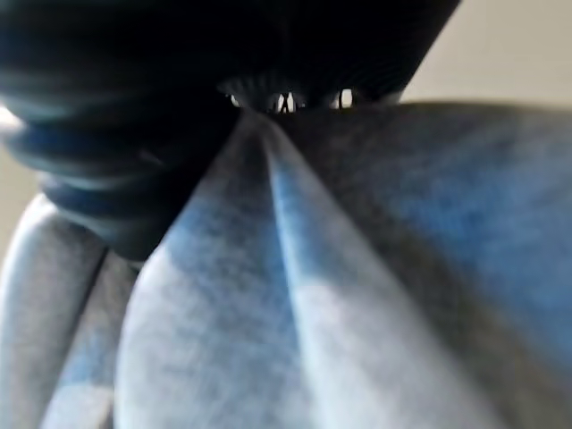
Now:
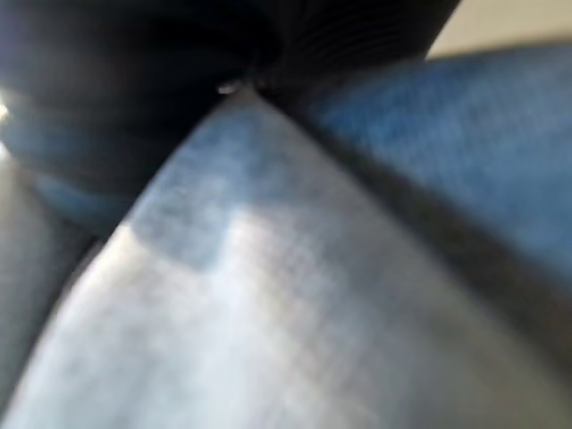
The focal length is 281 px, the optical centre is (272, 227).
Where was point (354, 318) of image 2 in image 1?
out of view
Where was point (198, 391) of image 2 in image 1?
out of view
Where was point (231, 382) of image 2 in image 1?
out of view
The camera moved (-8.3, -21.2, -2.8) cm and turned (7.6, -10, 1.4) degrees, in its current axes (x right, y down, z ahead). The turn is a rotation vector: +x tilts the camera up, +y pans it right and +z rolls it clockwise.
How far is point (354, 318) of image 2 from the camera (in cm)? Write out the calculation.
In image 1: out of view, so can't triangulate
Depth ≈ 3.8 cm
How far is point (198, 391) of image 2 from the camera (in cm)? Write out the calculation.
In image 1: out of view, so can't triangulate
Depth ≈ 3.9 cm
